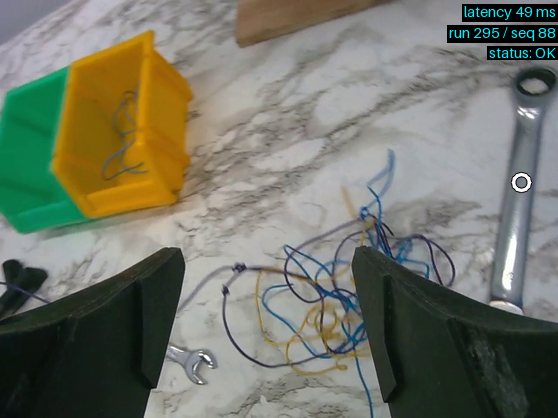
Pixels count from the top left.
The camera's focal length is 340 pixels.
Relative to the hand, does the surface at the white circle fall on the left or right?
Right
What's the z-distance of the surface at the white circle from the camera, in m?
0.252 m
